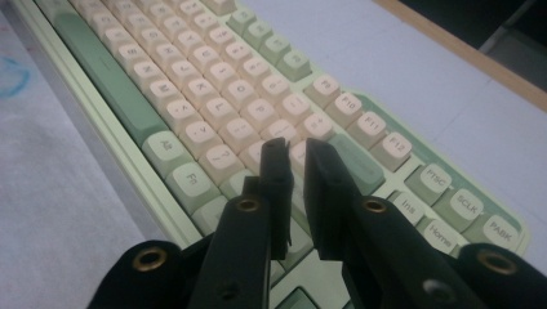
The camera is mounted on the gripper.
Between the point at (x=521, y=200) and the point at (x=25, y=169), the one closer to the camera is the point at (x=25, y=169).
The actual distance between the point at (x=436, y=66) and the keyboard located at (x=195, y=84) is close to 26.0 cm.
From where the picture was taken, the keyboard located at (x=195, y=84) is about 16.6 cm away.
